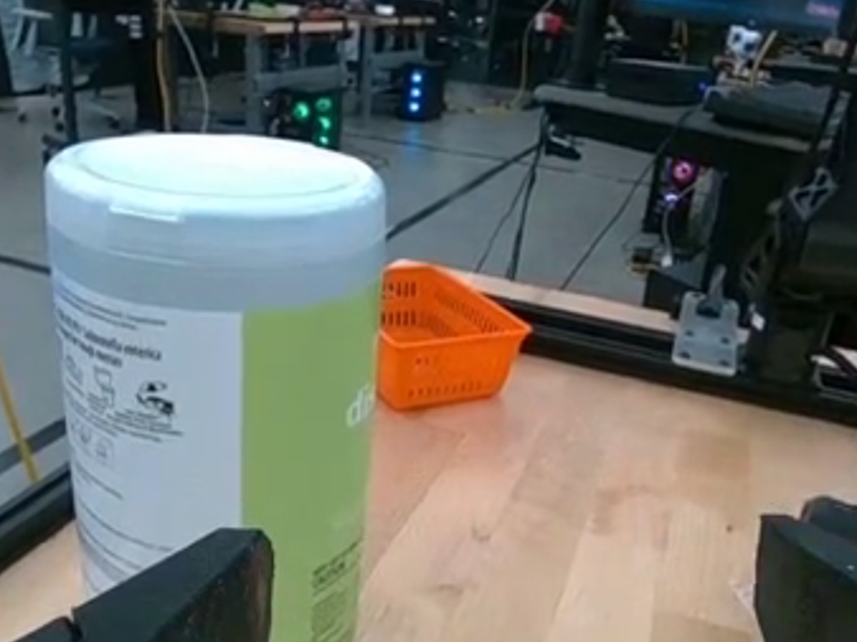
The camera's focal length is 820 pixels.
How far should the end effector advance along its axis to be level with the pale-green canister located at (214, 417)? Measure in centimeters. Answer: 13.3cm.
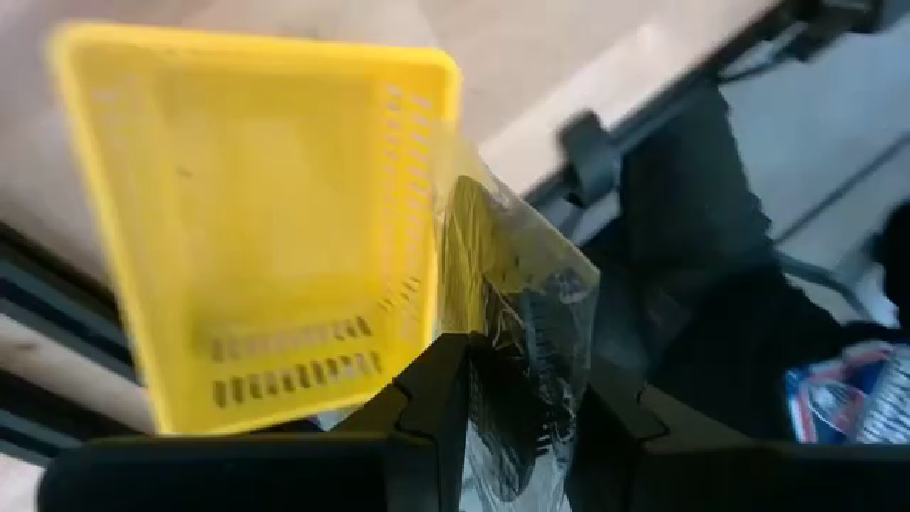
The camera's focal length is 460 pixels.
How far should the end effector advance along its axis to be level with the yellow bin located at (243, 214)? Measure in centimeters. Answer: 11.5cm.
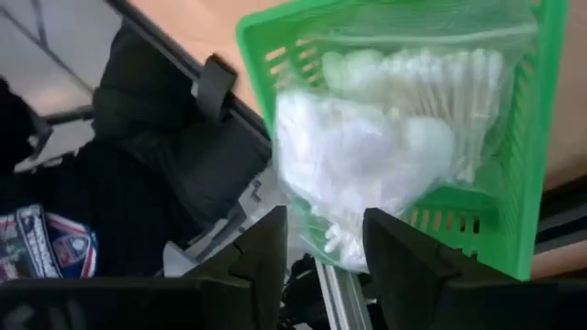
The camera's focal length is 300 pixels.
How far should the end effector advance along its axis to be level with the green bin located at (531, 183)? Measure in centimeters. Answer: 0.9cm.
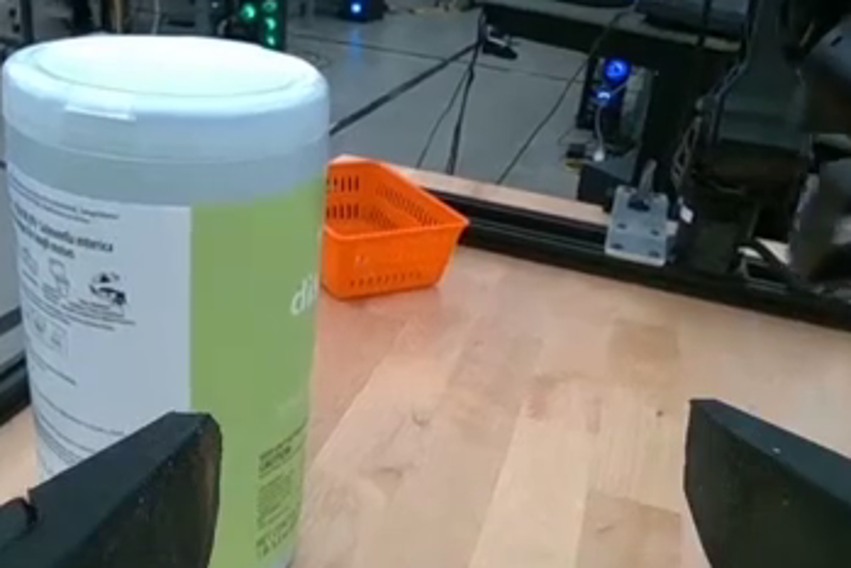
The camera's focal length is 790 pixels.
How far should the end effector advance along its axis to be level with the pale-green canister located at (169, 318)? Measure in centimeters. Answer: 13.4cm.
